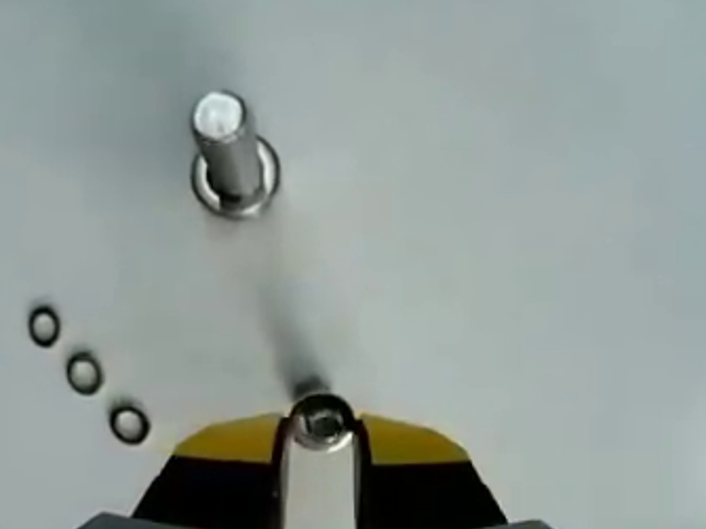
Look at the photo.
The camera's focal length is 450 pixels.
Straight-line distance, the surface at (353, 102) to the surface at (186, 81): 8.3 cm.
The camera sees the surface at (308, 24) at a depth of 20.8 cm.
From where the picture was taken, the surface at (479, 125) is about 21.0 cm away.
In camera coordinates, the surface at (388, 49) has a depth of 21.1 cm.
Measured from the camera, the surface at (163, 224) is 18.2 cm away.
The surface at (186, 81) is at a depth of 19.4 cm.
